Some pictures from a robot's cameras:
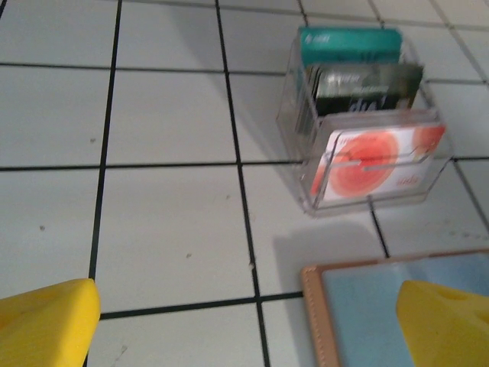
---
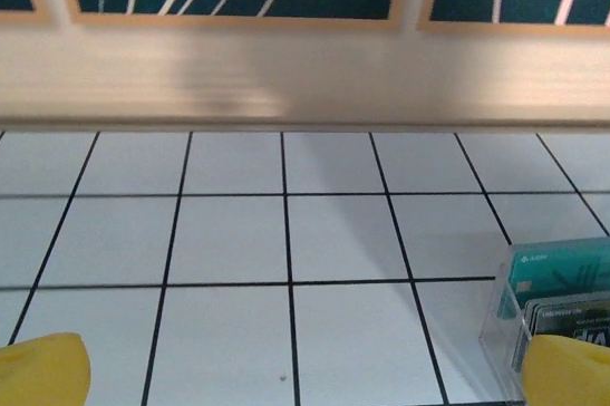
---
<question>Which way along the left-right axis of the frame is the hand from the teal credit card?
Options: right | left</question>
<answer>left</answer>
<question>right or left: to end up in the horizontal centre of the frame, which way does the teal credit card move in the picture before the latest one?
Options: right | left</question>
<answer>left</answer>
